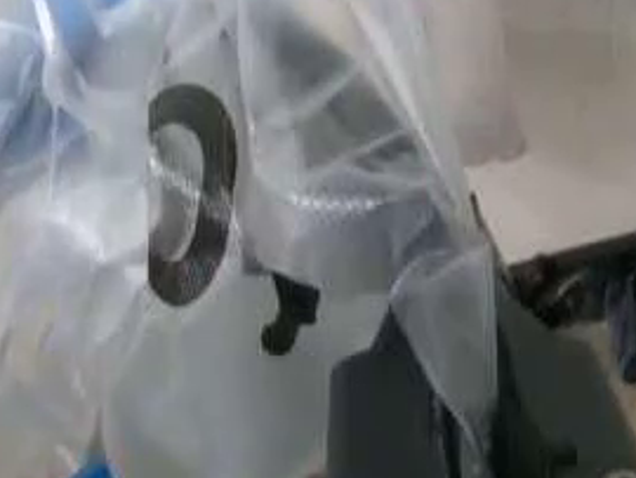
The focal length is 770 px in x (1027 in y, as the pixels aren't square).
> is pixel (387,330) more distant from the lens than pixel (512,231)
No
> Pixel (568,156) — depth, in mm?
It's 470 millimeters away.
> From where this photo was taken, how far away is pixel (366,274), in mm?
The depth is 124 millimeters.
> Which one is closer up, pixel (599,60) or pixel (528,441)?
The closer one is pixel (528,441).
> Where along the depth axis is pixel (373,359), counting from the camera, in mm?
It's 120 millimeters away.
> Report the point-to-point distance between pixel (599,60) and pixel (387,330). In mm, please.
It's about 306 millimeters.
